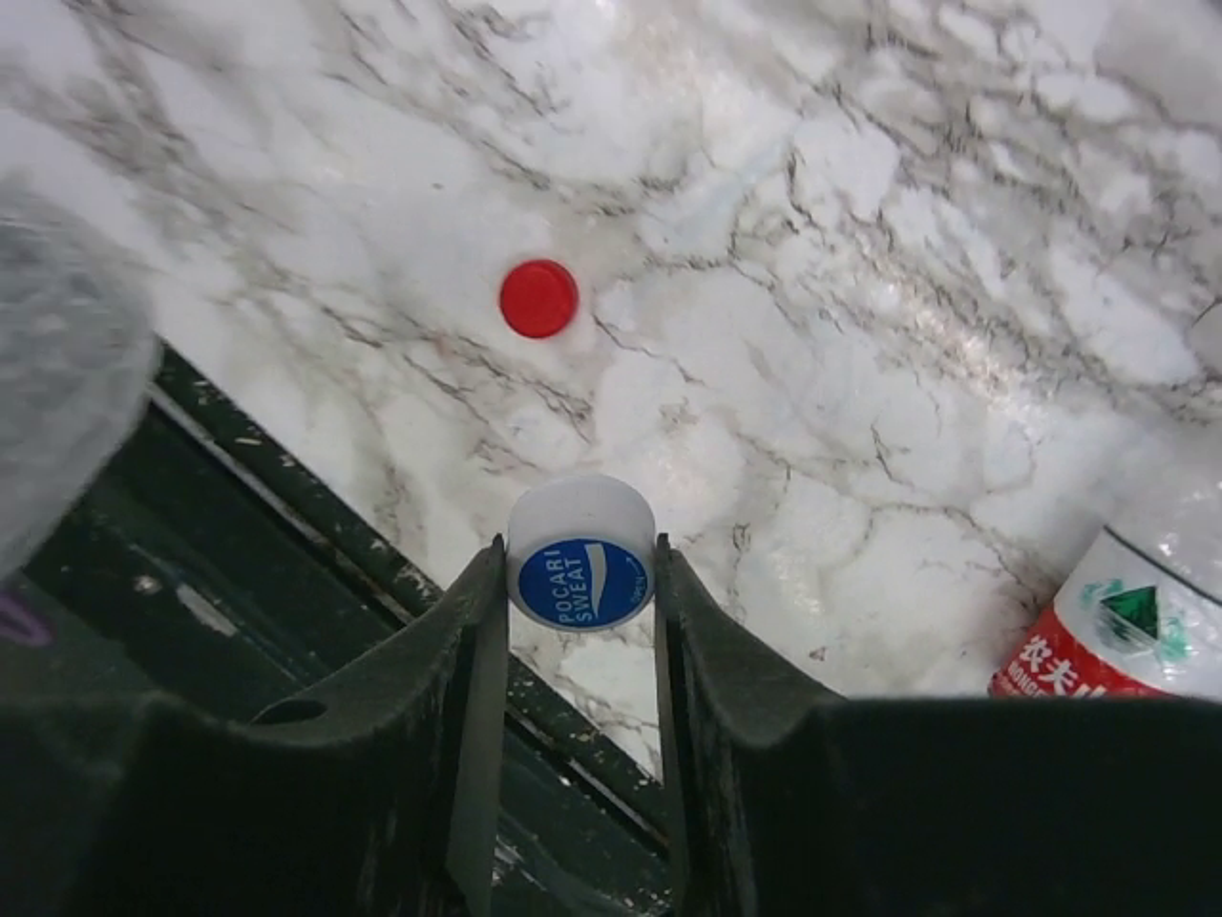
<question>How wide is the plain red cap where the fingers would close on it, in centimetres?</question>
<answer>3.2 cm</answer>
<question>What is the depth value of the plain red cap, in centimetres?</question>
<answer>30.3 cm</answer>
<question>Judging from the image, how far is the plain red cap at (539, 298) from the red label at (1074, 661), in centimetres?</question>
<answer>25.0 cm</answer>
